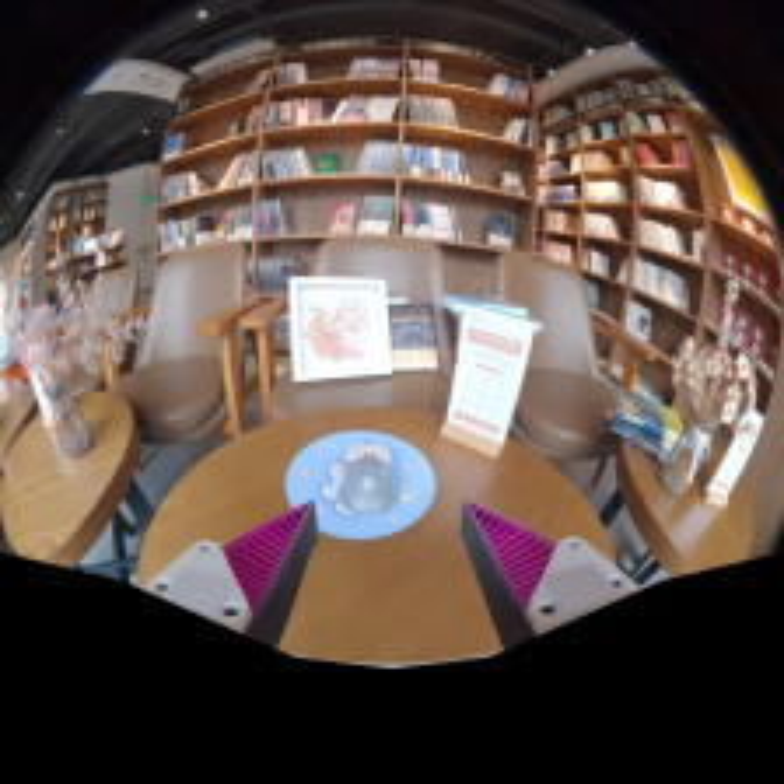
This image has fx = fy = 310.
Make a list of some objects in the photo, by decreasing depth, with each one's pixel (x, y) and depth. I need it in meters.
book: [341, 222]; 1.793 m
book: [498, 225]; 1.709 m
book: [638, 320]; 1.702 m
book: [376, 215]; 1.592 m
book: [327, 162]; 1.545 m
brown leather chair: [411, 267]; 0.980 m
book: [411, 327]; 0.939 m
white framed picture: [337, 327]; 0.853 m
brown leather chair: [561, 407]; 0.796 m
brown leather chair: [183, 383]; 0.778 m
white sign stand: [491, 369]; 0.427 m
round blue mouse pad: [313, 474]; 0.398 m
gray computer mouse: [369, 484]; 0.343 m
round wooden side table: [414, 596]; 0.255 m

